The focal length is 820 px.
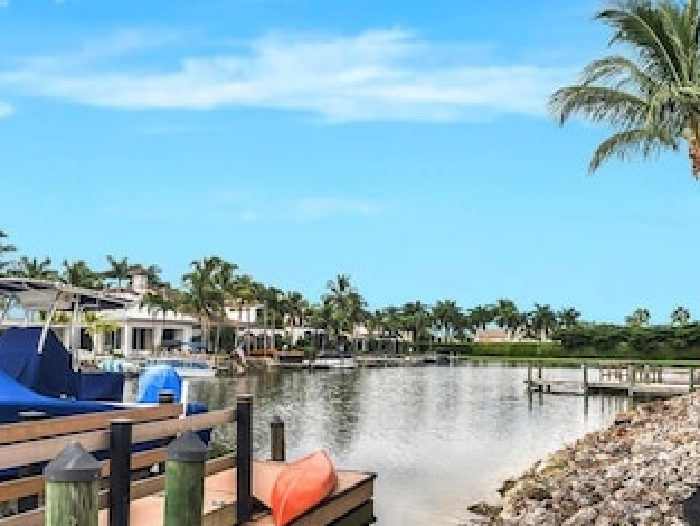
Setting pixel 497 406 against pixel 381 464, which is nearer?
pixel 381 464

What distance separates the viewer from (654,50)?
2122 cm

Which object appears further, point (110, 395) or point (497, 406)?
point (497, 406)

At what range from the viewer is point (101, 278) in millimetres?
65025

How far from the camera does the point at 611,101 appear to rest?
72.1 ft

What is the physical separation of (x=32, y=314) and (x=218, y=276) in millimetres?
50707

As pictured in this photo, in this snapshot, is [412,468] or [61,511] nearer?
[61,511]

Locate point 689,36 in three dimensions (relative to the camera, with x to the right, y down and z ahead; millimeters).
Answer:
(7925, -5414, 20760)

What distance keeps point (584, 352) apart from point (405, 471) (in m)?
67.4

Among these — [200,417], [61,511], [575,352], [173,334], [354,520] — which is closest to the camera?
[61,511]

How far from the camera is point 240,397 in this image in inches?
361

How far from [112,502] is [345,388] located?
37076 millimetres

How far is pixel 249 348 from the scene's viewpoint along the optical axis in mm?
74285

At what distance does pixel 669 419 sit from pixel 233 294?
4724 centimetres

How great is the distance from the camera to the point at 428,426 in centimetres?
2753

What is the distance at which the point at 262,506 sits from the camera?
9.99 meters

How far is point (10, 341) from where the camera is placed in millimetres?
10939

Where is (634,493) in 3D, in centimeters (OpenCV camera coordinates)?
(373, 309, 1197)

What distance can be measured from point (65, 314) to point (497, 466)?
1100cm

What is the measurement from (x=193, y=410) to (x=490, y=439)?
16131mm

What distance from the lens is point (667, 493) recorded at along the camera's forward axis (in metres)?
11.6

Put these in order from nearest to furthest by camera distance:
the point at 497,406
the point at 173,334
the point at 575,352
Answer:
1. the point at 497,406
2. the point at 173,334
3. the point at 575,352

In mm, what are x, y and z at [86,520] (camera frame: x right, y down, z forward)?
(-1298, 1260, 3916)
